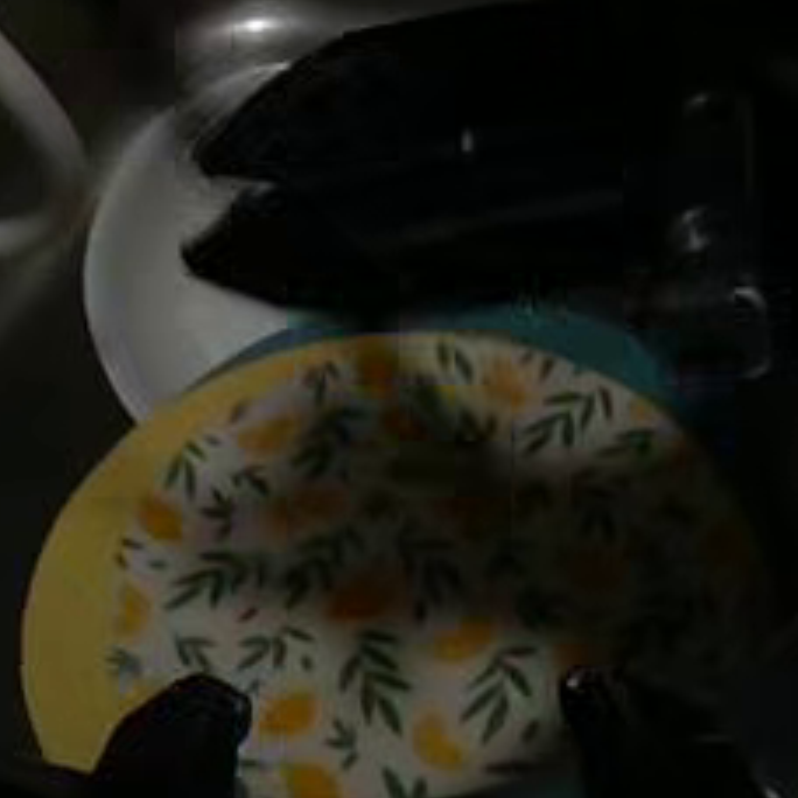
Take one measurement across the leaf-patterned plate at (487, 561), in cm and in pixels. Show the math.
True size ≈ 21.5 cm
Endpoints: (29, 596), (755, 542)
Apparent size = sqrt((755 - 29)^2 + (596 - 542)^2) = 728 px
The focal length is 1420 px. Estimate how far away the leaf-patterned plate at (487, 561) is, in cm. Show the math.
Distance = focal length * true size / apparent size = 1420 * 21.5 / 728 = 41.9 cm
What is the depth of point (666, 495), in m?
0.42
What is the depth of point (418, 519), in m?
0.44
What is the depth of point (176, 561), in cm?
43.9
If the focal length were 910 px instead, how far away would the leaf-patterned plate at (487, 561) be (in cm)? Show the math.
Distance = focal length * true size / apparent size = 910 * 21.5 / 728 = 26.9 cm
